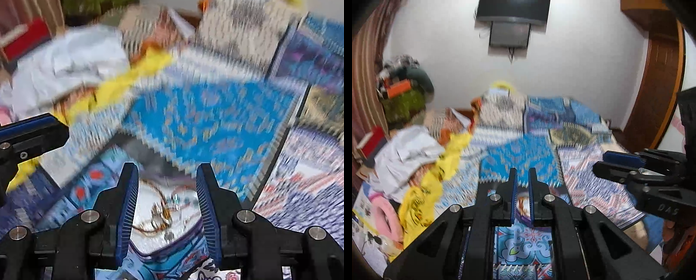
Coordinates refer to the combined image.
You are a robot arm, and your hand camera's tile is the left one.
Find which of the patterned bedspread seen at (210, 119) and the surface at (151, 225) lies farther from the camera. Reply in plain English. The patterned bedspread seen at (210, 119), I'd say.
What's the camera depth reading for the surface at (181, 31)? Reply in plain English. Around 94.1 centimeters.
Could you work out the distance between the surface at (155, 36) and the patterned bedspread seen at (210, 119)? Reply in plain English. I'd say 71.9 centimeters.
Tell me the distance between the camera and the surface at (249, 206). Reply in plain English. The camera is 26.8 centimeters from the surface at (249, 206).
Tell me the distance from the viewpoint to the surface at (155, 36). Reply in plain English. Roughly 93.7 centimeters.
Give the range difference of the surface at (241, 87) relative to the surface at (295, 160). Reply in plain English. The gap is 11.4 centimeters.
